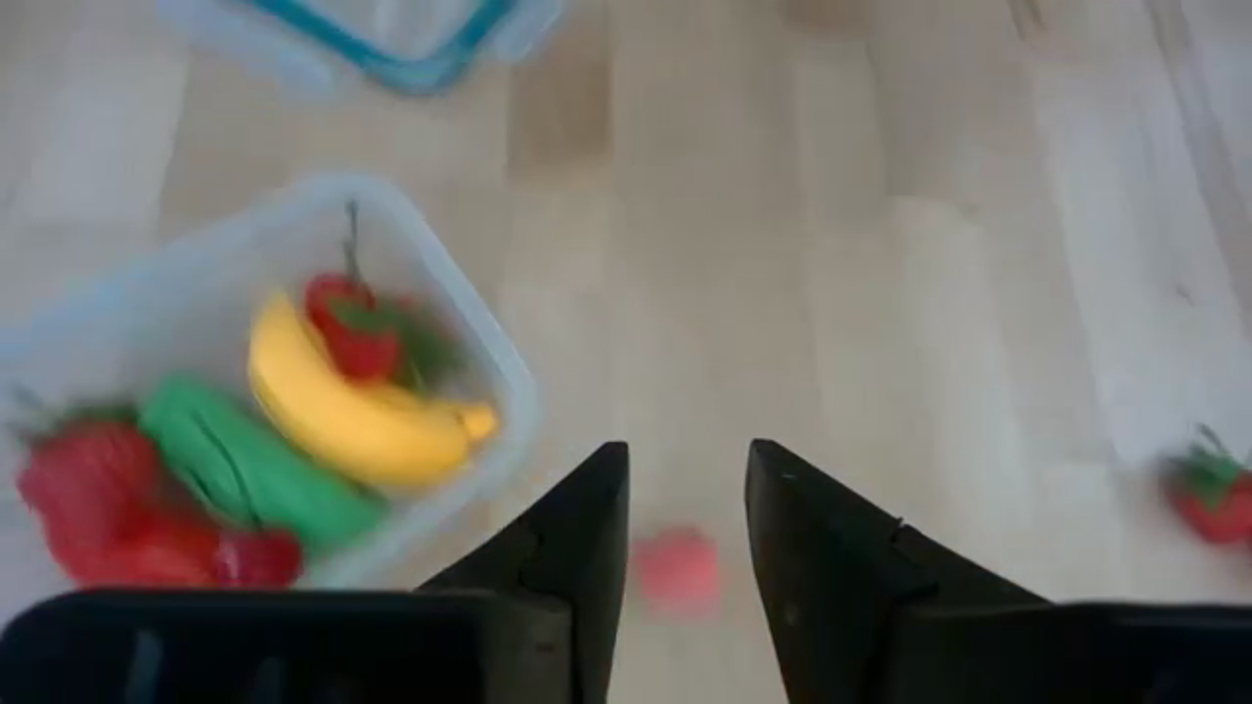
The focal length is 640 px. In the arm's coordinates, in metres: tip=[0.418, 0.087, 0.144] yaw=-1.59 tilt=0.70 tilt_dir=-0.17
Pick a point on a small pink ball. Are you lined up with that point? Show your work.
Small pink ball: at (679, 573)
Going straight down, the gripper lands at: (612, 532)
Offset right in the image ≈ 0.022 m
Offset up in the image ≈ -0.016 m
Image right, in the arm's axes = (cos(yaw), sin(yaw)) = (cos(-1.59), sin(-1.59)) = (-0.019, -1.000)
Image up, in the arm's axes = (-sin(yaw), cos(yaw)) = (1.000, -0.019)
Move = offset right * image right + offset up * image up = 0.022 * (-0.019, -1.000) + (-0.016) * (1.000, -0.019) = (-0.016, -0.022) m
New position = tip + move = (0.418, 0.087) + (-0.016, -0.022) = (0.402, 0.065) m
Length of the move = sqrt((-0.016)^2 + (-0.022)^2) = 0.027 m
Lined up (within 0.02 m)? 0.027 >= 0.02, so no
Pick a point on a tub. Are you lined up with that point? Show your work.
Tub: at (499, 372)
Going straight down, the gripper lands at: (612, 532)
Offset right in the image ≈ -0.047 m
Offset up in the image ≈ 0.062 m
Image right, in the arm's axes = (cos(yaw), sin(yaw)) = (cos(-1.59), sin(-1.59)) = (-0.019, -1.000)
Image up, in the arm's axes = (-sin(yaw), cos(yaw)) = (1.000, -0.019)
Move = offset right * image right + offset up * image up = -0.047 * (-0.019, -1.000) + 0.062 * (1.000, -0.019) = (0.063, 0.046) m
New position = tip + move = (0.418, 0.087) + (0.063, 0.046) = (0.481, 0.133) m
Length of the move = sqrt(0.063^2 + 0.046^2) = 0.078 m
Lined up (within 0.02 m)? 0.078 >= 0.02, so no
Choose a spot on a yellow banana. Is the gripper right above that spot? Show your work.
Yellow banana: at (362, 413)
Going straight down, the gripper lands at: (612, 532)
Offset right in the image ≈ -0.089 m
Offset up in the image ≈ 0.035 m
Image right, in the arm's axes = (cos(yaw), sin(yaw)) = (cos(-1.59), sin(-1.59)) = (-0.019, -1.000)
Image up, in the arm's axes = (-sin(yaw), cos(yaw)) = (1.000, -0.019)
Move = offset right * image right + offset up * image up = -0.089 * (-0.019, -1.000) + 0.035 * (1.000, -0.019) = (0.037, 0.088) m
New position = tip + move = (0.418, 0.087) + (0.037, 0.088) = (0.455, 0.175) m
Length of the move = sqrt(0.037^2 + 0.088^2) = 0.095 m
Lined up (within 0.02 m)? 0.095 >= 0.02, so no
